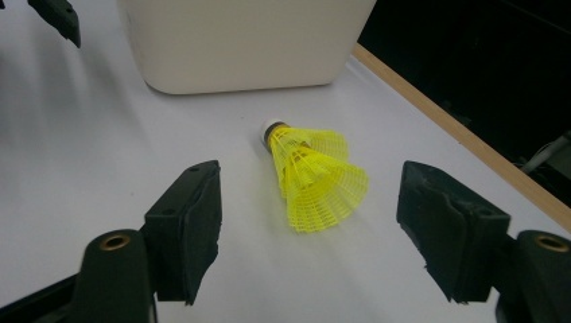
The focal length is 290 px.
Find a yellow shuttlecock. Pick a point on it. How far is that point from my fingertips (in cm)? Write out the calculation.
Where the fingertips would meet: pixel (308, 178), depth ≈ 11.2 cm
Yellow shuttlecock: pixel (318, 155), depth ≈ 21.2 cm
Forward = object depth - fingertip depth = 21.2 - 11.2 = 10.0 cm
Right of the fingertips ≈ 1.5 cm
Down from the fingertips ≈ -1.1 cm
Distance = √(forward² + right² + down²) = √(10.0² + 1.5² + (-1.1)²) = 10.2 cm
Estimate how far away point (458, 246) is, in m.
0.071
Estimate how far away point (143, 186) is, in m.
0.212
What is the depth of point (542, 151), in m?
1.308
